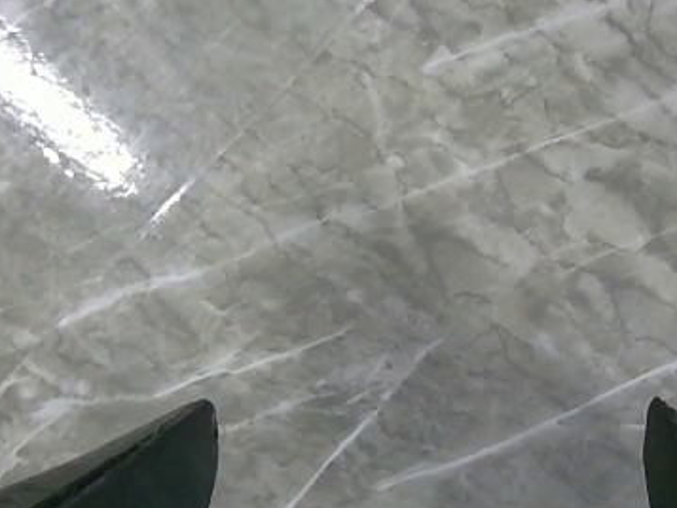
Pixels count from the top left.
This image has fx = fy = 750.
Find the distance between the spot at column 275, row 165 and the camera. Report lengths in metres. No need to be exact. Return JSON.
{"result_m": 0.20}
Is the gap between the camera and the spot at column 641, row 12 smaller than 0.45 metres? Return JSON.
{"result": true}
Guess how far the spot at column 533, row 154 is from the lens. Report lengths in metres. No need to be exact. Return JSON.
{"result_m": 0.20}
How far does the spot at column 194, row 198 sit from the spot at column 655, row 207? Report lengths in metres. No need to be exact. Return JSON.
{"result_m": 0.12}
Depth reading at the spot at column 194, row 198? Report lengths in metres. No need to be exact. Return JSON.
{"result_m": 0.20}
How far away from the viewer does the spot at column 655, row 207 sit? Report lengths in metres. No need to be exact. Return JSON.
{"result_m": 0.20}
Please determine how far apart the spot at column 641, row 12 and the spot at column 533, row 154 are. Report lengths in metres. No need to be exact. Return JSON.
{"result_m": 0.05}
